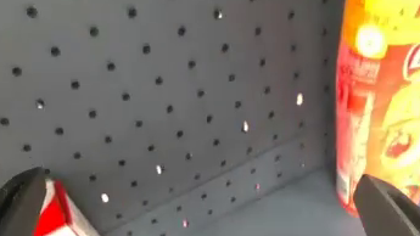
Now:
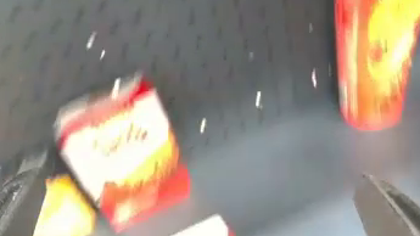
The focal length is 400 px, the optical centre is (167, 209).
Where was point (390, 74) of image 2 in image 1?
[412, 168]
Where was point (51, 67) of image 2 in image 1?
out of view
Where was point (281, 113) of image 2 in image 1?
[261, 193]
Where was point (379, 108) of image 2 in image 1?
hidden
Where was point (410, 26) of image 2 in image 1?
out of view
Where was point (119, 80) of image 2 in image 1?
hidden
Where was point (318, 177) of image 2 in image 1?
out of view
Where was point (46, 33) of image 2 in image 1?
out of view
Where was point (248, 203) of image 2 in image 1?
out of view
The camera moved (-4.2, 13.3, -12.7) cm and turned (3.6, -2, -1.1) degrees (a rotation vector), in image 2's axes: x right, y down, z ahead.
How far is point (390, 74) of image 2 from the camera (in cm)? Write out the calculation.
Match in image 1: (412, 168)
Lens distortion: small
Corrected for the turn = (412, 168) rotated by (-3.6, 2, 1.1) degrees = (431, 198)
Disparity in y = 198 - 74 = 124 px
Pixels from centre = 198 - 209 = -11 px
Depth = (focal length * move down - pixels from centre * move ahead) / disparity = (400 * 13.3 - (-11) * (-12.7)) / 124 = (5320 - 139.7) / 124 = 5180.3 / 124 = 41.8 cm
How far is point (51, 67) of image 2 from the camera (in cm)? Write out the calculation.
Match in image 1: out of view, so can't triangulate
Depth: about 39.4 cm
